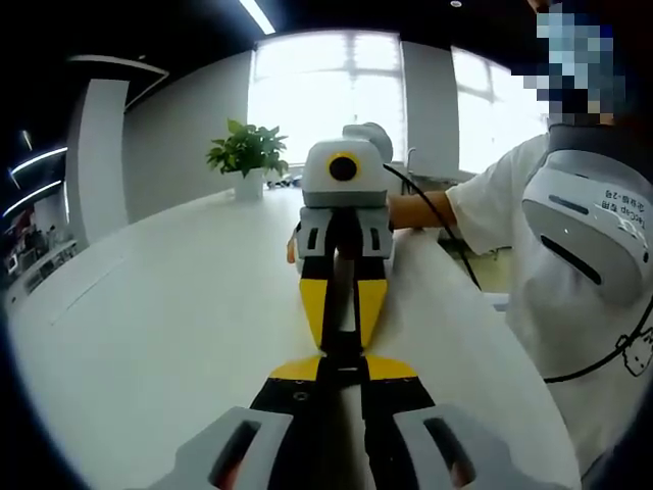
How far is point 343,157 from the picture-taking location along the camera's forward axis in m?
0.184

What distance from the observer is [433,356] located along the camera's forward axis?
0.435ft

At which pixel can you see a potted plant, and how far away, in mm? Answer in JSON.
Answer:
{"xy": [249, 153], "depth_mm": 762}

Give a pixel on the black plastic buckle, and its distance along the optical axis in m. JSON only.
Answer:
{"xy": [342, 354], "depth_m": 0.136}

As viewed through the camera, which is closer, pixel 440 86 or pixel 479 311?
pixel 479 311

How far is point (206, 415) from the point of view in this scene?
8.6 centimetres

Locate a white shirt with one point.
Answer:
[551, 305]

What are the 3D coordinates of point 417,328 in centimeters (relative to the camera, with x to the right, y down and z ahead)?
(6.6, 5.7, 16.2)

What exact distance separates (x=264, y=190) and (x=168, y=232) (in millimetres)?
767

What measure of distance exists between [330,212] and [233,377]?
0.177m

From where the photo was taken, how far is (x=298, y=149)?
2.118m

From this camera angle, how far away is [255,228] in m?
0.437

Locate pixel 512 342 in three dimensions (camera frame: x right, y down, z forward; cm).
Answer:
(14.9, 7.2, 12.7)

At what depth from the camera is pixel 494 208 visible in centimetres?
28.2

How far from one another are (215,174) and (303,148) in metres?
1.129

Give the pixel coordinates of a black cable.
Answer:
[446,227]

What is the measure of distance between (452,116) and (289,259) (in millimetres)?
2571

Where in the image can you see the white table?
[153,316]

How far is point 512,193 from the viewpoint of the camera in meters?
0.240

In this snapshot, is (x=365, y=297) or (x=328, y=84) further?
(x=328, y=84)

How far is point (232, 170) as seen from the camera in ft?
2.598

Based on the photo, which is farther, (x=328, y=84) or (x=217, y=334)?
(x=328, y=84)
